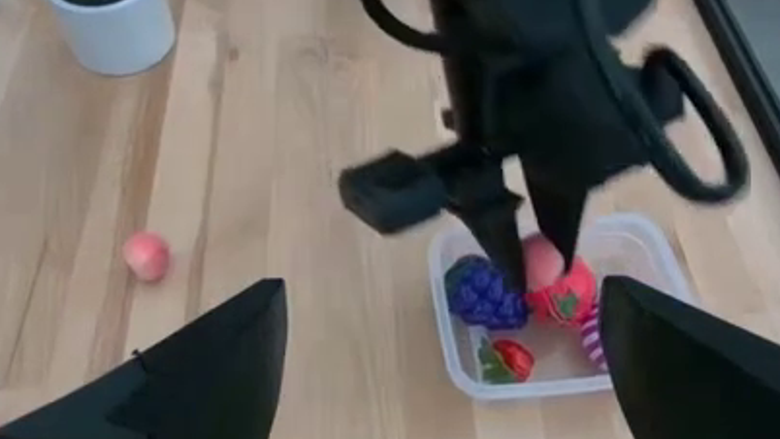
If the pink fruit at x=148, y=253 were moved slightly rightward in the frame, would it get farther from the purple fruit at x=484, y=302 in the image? no
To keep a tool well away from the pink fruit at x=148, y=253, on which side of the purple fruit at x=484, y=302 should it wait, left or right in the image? right
